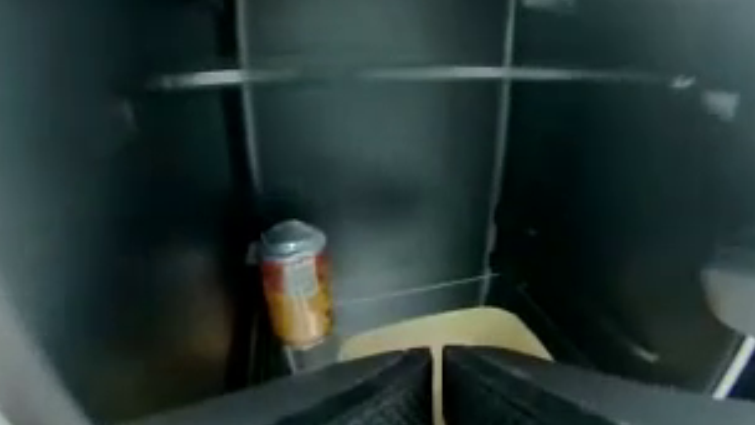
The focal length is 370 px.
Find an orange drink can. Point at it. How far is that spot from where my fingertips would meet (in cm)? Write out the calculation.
Where the fingertips would meet: at (449, 342), depth ≈ 11.0 cm
Orange drink can: at (291, 284), depth ≈ 30.5 cm
Forward = object depth - fingertip depth = 30.5 - 11.0 = 19.5 cm
Right of the fingertips ≈ -12.1 cm
Down from the fingertips ≈ 4.5 cm
Distance = √(forward² + right² + down²) = √(19.5² + (-12.1)² + 4.5²) = 23.4 cm
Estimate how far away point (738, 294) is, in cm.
10.4
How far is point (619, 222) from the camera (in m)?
0.280
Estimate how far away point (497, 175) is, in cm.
44.7
